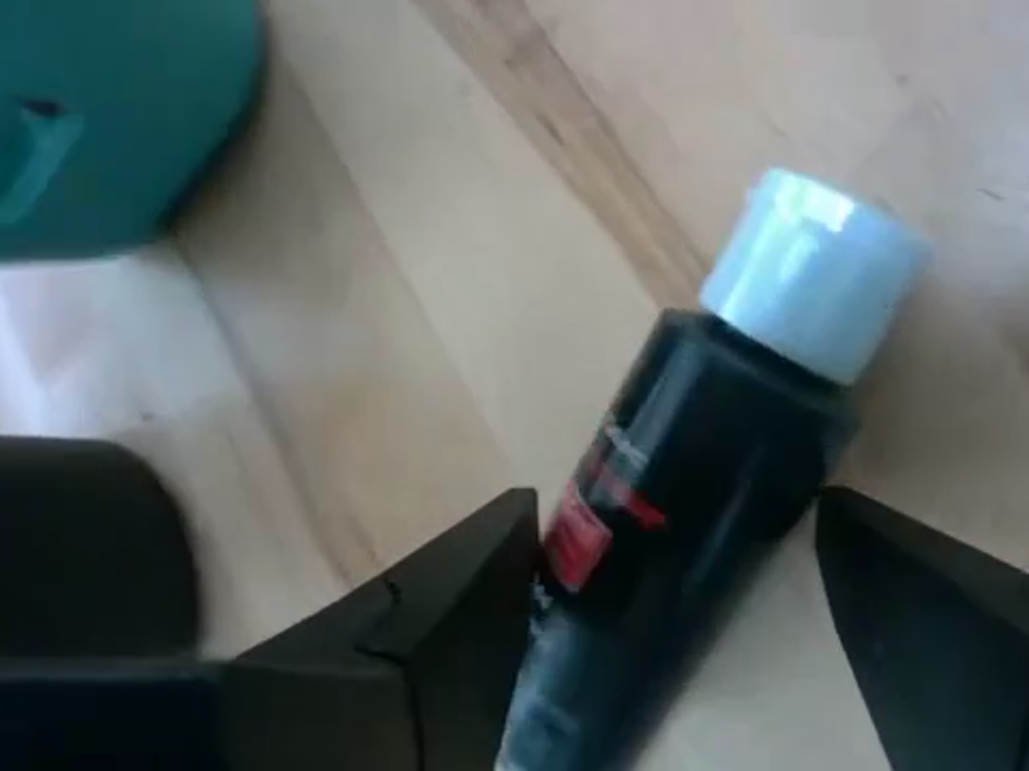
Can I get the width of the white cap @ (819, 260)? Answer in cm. The white cap @ (819, 260): about 2.4 centimeters.
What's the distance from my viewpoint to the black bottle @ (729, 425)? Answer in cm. I'd estimate 8.7 centimeters.
